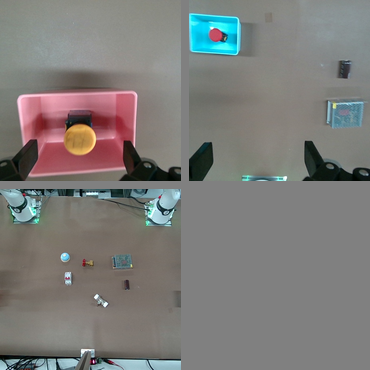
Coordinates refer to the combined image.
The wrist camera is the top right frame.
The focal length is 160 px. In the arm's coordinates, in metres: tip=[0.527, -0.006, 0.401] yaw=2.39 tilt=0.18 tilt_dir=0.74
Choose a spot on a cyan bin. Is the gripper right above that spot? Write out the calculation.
Cyan bin: pixel (214, 50)
Going straight down, the gripper lands at: (267, 73)
Gap right in the image: about -0.175 m
Gap up in the image: about 0.087 m
Image right, in the arm's axes = (cos(yaw), sin(yaw)) = (cos(2.39), sin(2.39)) = (-0.731, 0.683)
Image up, in the arm's axes = (-sin(yaw), cos(yaw)) = (-0.683, -0.731)
Move = gap right * image right + gap up * image up = -0.175 * (-0.731, 0.683) + 0.087 * (-0.683, -0.731) = (0.069, -0.183) m
Target = tip + move = (0.527, -0.006) + (0.069, -0.183) = (0.596, -0.189) m
Distance to move = sqrt(0.069^2 + (-0.183)^2) = 0.196 m
Lined up (within 0.02 m)? 0.196 >= 0.02, so no
